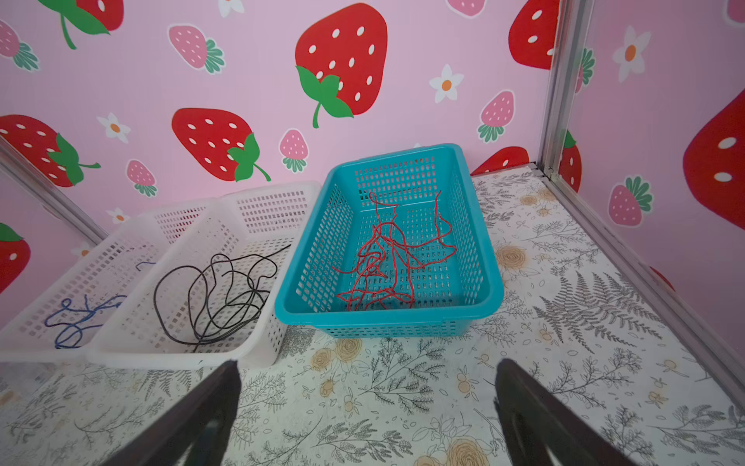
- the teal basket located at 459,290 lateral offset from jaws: 13.7 centimeters right
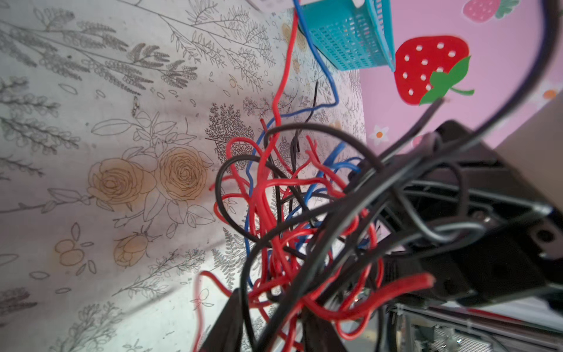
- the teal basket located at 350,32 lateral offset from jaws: 12.0 centimeters right
